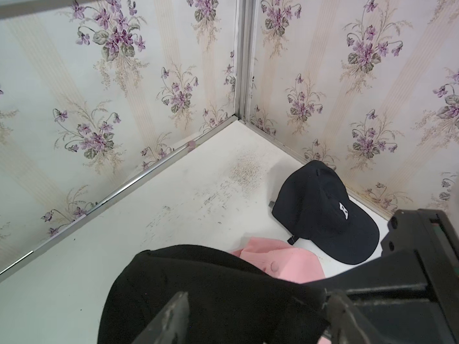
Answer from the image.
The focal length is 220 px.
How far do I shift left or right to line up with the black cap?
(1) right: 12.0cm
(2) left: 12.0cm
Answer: 1
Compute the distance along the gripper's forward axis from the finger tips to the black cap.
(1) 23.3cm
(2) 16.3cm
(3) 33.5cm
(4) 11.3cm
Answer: 3
